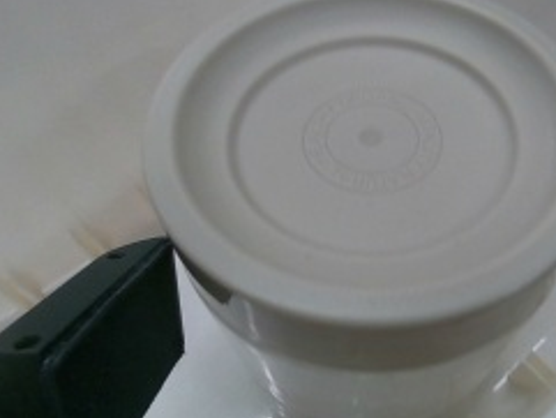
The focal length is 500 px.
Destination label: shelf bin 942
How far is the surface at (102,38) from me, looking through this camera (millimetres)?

Somewhere near 142 mm.

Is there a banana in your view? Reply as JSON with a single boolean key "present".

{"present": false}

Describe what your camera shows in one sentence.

A round container with a pale lid sits on a light surface, with a dark gripper finger touching or close to the lid's edge at the lower left.

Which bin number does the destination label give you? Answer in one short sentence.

The label gives bin number 942.

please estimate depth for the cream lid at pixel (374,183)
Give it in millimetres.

It's roughly 82 mm from the lens.

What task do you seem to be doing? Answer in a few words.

Handling a lidded container

